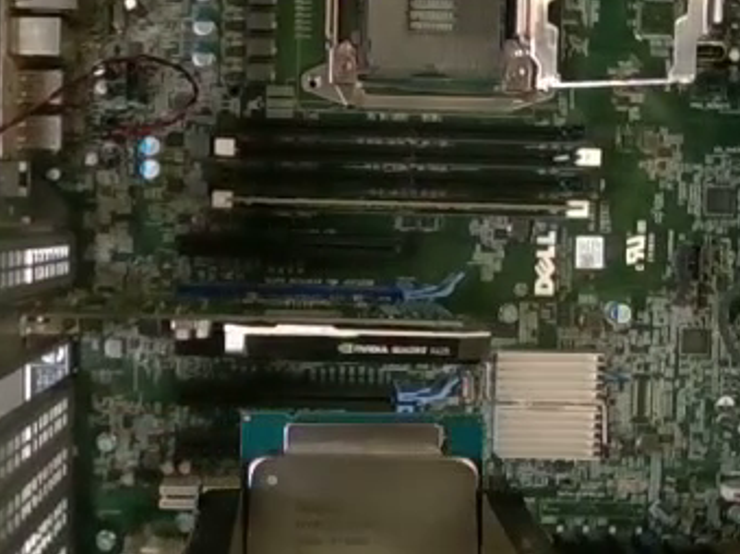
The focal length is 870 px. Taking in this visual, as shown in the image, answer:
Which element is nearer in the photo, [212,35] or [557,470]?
[212,35]

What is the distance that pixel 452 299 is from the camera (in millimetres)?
361

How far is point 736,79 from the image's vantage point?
0.366 meters

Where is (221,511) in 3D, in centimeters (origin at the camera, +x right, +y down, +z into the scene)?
(-2.5, 3.9, 14.4)

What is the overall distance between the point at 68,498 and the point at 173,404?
0.186 ft

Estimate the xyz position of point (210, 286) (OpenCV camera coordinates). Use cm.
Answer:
(-6.6, 0.4, 35.2)

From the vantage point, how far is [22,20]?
0.309 metres

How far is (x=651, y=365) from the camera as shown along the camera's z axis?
14.59 inches

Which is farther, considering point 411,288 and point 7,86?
point 411,288

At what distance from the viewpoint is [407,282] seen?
0.358 m

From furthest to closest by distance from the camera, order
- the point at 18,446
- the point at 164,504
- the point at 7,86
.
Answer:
the point at 164,504 > the point at 7,86 > the point at 18,446

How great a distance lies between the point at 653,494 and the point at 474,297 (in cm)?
11.2

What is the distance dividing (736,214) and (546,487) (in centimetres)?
13.8

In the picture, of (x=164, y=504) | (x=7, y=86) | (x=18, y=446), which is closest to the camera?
(x=18, y=446)

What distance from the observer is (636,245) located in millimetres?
367

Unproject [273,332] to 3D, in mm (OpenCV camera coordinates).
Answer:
(-32, 18, 285)

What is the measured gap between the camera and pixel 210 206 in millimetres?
348

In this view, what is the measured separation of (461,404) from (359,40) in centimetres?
15.5

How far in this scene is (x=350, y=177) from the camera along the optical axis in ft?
1.151

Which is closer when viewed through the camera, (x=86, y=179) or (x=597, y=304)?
(x=86, y=179)

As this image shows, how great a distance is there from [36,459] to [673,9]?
0.305 metres

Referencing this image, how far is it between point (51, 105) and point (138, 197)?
0.050 m

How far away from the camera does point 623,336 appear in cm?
36.9
